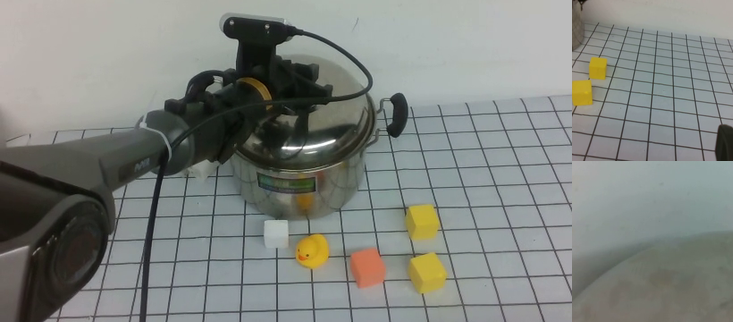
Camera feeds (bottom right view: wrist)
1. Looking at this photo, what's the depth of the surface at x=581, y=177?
20.2 cm.
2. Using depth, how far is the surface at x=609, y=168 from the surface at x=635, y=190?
2.3 cm.
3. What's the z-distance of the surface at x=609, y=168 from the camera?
20.5 cm.
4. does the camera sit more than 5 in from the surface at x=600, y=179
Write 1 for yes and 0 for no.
1
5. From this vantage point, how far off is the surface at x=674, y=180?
22.8 cm.
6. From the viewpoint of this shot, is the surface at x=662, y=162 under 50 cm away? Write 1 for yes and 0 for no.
1
